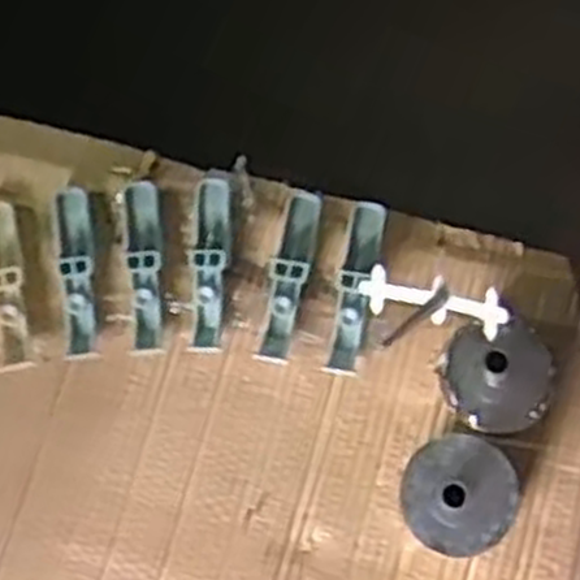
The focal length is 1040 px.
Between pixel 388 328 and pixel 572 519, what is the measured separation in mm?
151

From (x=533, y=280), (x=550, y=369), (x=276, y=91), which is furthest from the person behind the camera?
(x=276, y=91)

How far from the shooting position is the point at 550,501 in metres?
0.583

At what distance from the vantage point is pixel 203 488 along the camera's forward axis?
615 millimetres

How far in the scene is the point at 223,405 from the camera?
0.624m

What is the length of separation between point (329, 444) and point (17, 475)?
0.591 feet

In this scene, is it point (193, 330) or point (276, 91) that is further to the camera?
point (276, 91)

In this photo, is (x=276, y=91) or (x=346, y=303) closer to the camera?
(x=346, y=303)

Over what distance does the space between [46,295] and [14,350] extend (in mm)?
36

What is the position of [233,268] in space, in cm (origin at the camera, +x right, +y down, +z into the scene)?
(-3.3, -1.3, 63.7)

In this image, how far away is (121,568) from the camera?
61.5cm

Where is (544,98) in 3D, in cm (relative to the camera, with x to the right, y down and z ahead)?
(25.3, -19.1, 101.3)

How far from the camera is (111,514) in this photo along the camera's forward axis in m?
0.622

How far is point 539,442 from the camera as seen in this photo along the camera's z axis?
1.930ft

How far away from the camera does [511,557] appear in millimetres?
581

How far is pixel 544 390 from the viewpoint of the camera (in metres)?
0.555

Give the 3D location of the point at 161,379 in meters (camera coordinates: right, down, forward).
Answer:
(-0.073, 0.052, 0.630)

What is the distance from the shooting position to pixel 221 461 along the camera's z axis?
0.618 m

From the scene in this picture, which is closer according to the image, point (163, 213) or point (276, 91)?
point (163, 213)

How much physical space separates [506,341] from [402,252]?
0.324 feet

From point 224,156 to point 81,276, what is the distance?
51.2 cm

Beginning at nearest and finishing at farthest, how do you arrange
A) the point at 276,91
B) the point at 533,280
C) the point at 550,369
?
the point at 550,369 < the point at 533,280 < the point at 276,91

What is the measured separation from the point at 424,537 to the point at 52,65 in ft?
2.304
